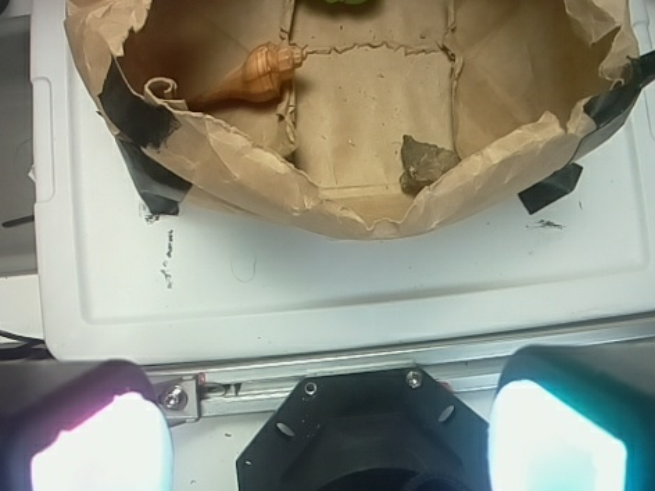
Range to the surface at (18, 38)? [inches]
Its depth is about 11 inches.
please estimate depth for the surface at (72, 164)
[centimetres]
I'd estimate 28 centimetres.
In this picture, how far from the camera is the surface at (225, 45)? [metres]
Maybe 0.28 metres.
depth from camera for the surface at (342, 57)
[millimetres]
I'd estimate 286 millimetres.
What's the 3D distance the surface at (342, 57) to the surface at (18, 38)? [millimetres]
223 millimetres
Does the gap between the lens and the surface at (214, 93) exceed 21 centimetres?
yes
